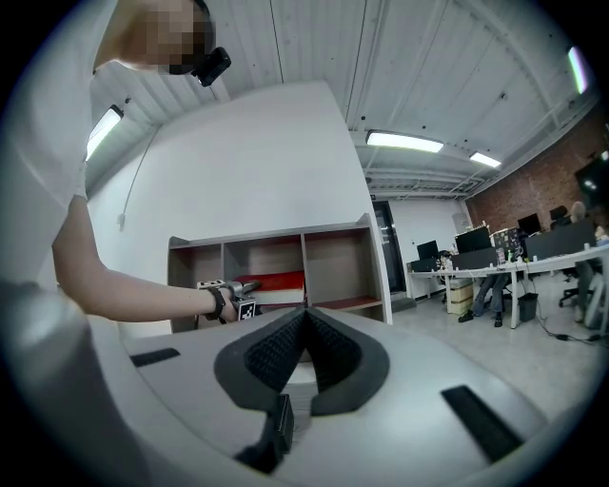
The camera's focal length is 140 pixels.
Query: How far from point (238,256) is point (278,199) (cm)? Leave out the unit.
Result: 33.0
Query: Let me know the depth of point (278,199). Measure in cm. Leave out the unit.
Result: 68.3
Query: Say the depth of point (270,247). Measure in cm. Leave out the unit.
Result: 62.5
Query: In this photo, does point (286,126) lie less than 60 centimetres from the point the shot was taken from? True or false?
Result: False.
